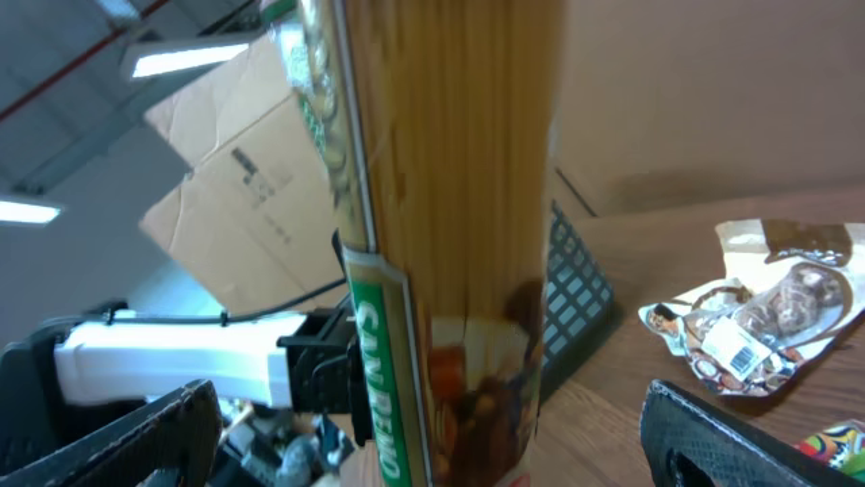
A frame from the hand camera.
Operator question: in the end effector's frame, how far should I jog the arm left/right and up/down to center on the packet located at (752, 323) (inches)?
12.1 in to the right / 6.8 in down.
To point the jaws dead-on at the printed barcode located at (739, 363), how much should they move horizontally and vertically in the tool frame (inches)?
11.2 in to the right / 7.7 in down.
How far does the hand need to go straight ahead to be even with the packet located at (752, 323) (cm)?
27.6 cm.
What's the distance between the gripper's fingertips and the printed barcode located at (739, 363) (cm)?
42.5 cm.
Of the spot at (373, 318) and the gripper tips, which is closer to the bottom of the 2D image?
The gripper tips.
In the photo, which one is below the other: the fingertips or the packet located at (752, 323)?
The fingertips.
